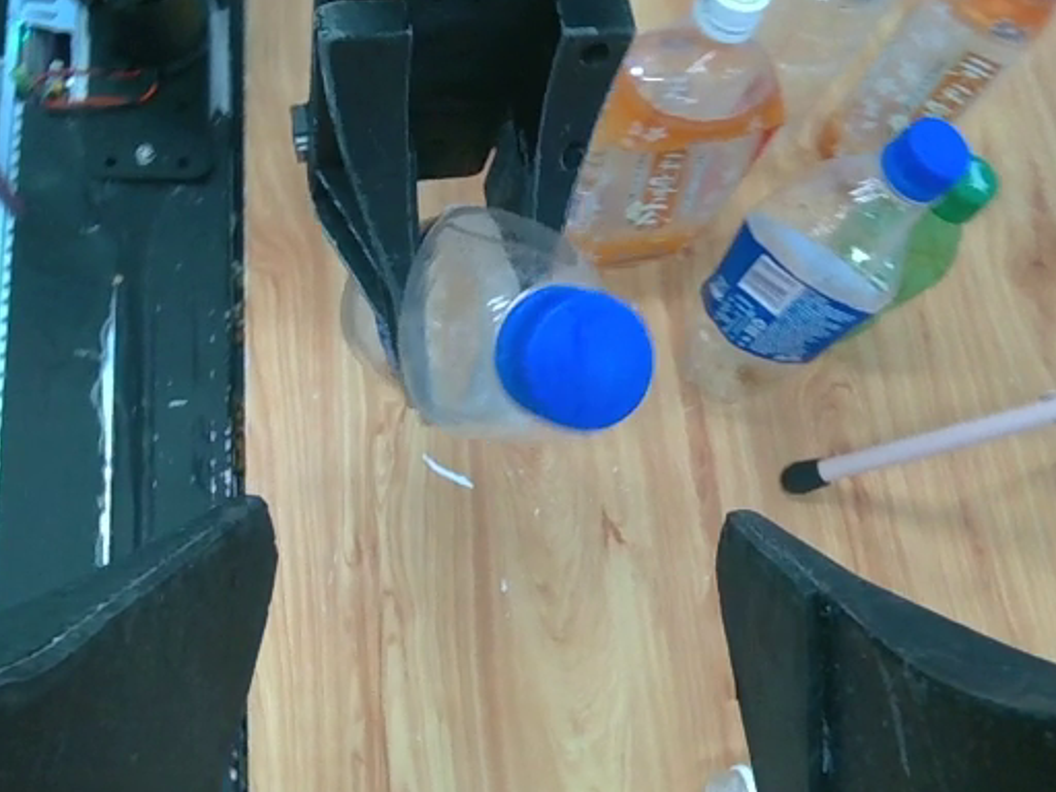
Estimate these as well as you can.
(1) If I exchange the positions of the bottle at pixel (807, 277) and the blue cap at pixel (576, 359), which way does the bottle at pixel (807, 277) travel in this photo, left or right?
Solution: left
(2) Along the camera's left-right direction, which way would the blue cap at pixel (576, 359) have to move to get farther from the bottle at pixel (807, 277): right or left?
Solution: left
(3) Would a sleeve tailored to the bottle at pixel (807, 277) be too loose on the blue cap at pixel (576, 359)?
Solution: yes
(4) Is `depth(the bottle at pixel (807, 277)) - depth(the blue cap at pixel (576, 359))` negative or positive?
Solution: positive
